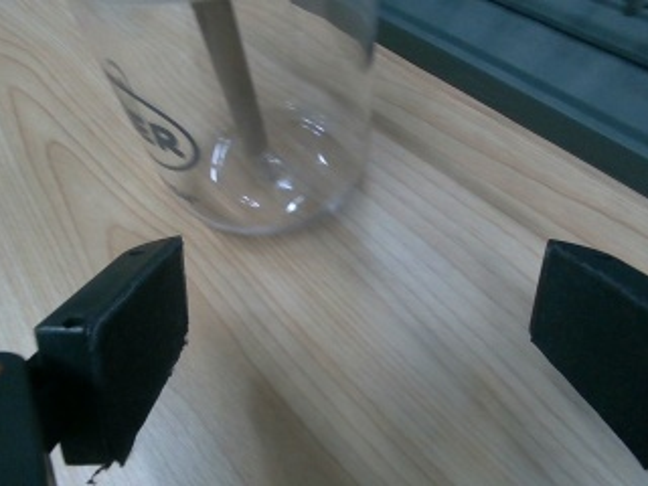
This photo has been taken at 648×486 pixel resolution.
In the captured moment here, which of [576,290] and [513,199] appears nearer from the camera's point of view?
[576,290]

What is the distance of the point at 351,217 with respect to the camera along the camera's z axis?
0.151m

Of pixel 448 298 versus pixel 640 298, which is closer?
pixel 640 298

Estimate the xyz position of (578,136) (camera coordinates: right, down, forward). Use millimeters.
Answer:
(89, -37, 154)

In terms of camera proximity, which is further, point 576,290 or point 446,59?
point 446,59

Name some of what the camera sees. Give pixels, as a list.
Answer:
- jar (241,112)

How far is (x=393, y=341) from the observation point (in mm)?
126

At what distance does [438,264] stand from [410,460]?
58 mm

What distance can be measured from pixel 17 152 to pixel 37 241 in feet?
0.169

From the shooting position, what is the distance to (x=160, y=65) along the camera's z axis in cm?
9.2

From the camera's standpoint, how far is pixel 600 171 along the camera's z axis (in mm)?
155

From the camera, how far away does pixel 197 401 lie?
12.0cm

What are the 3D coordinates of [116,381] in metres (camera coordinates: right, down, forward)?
(-0.031, 0.021, 0.065)

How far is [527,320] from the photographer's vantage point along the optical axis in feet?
0.417

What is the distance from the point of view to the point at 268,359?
126 mm

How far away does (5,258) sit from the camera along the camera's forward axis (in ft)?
0.491

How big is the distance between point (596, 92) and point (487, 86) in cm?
3.7

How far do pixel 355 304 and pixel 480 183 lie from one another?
64 millimetres
